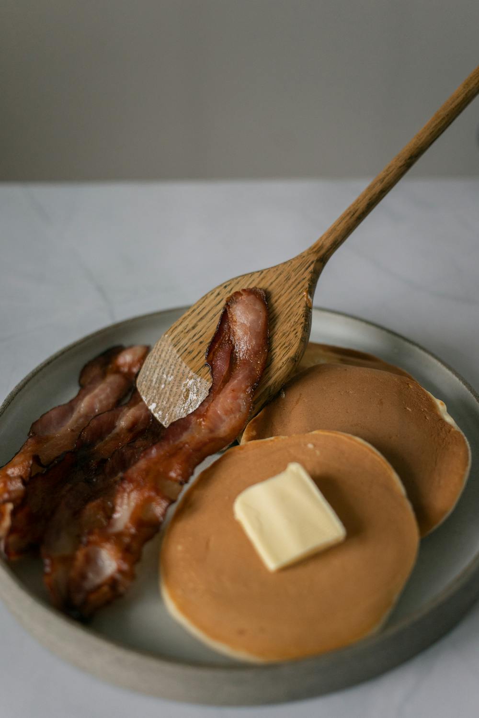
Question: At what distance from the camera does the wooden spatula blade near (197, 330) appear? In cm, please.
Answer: 49

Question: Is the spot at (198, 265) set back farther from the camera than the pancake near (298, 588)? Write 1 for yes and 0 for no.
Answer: 1

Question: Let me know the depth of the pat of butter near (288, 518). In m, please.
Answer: 0.38

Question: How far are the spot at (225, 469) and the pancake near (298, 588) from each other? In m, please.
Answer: 0.06

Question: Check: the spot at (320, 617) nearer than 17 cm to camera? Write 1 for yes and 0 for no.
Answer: 0

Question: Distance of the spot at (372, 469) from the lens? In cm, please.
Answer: 41

